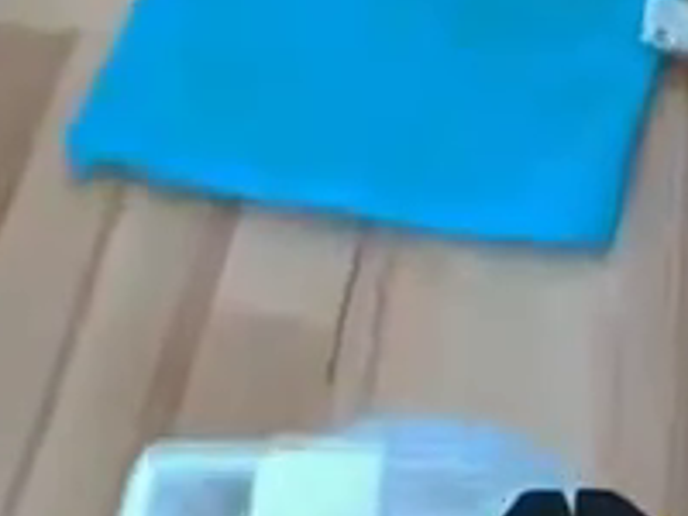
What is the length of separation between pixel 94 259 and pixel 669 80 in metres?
0.208

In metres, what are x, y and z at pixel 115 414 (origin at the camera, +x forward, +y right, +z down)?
(0.371, -0.073, 0.051)

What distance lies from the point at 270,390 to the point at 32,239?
112 millimetres

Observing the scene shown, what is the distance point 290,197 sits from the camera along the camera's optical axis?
0.387 meters

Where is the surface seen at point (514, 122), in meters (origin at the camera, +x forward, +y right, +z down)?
(0.378, 0.058, -0.045)

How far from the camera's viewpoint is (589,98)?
0.373 metres

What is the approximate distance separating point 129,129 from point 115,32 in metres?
0.055

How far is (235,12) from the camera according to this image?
433 mm

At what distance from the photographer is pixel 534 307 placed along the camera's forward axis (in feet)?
1.154

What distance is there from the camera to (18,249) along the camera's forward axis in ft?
1.353

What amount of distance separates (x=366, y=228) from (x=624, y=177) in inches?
3.44

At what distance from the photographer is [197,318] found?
14.99 inches

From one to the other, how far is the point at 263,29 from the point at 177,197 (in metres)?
0.072

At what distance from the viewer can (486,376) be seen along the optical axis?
1.129 ft

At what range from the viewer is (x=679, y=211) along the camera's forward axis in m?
0.355

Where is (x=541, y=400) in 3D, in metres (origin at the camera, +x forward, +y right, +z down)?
(0.336, 0.061, 0.044)

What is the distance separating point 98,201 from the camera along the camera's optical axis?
414mm

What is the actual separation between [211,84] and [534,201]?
0.130m
